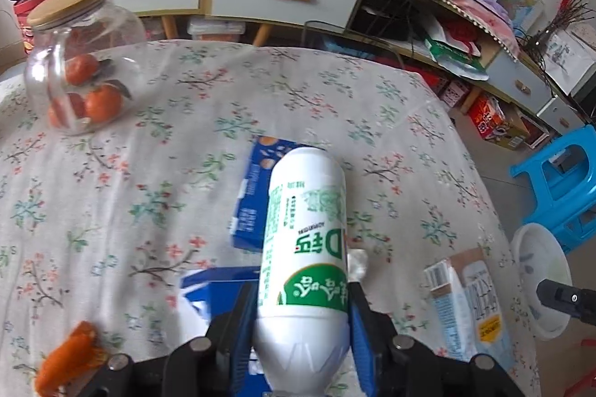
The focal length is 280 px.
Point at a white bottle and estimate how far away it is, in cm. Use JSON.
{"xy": [301, 332], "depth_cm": 8.8}
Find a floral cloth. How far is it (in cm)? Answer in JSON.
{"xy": [66, 231], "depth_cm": 16.0}
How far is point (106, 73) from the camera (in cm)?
17.7
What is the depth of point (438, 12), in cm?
69.2
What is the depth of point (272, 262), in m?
0.10
